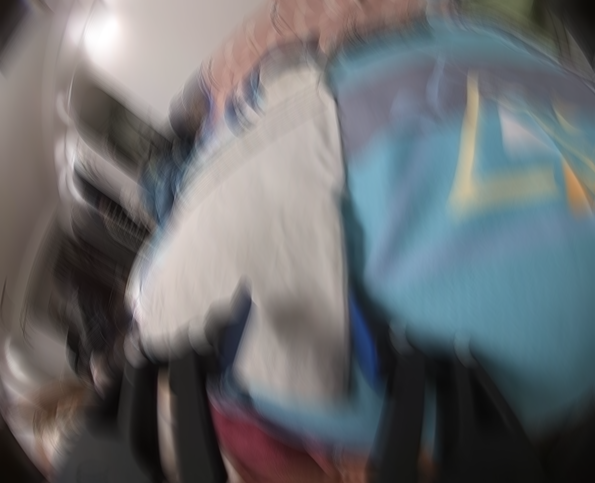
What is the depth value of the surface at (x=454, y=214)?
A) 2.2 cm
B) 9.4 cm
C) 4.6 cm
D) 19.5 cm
B
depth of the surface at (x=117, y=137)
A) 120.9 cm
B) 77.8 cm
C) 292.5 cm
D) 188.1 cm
C
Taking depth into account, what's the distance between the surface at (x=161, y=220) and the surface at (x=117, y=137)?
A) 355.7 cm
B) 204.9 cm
A
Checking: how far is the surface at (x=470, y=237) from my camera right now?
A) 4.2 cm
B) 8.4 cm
B
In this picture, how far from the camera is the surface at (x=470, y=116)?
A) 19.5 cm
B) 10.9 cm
B
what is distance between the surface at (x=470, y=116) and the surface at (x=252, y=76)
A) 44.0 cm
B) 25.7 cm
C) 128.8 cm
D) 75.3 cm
C
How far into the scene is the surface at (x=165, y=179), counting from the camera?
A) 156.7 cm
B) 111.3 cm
B
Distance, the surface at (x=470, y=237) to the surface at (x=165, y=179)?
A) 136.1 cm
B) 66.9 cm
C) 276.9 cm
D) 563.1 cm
A
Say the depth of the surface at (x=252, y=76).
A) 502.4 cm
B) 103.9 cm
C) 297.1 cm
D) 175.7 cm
B
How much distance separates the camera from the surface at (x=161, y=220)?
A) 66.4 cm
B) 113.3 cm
B
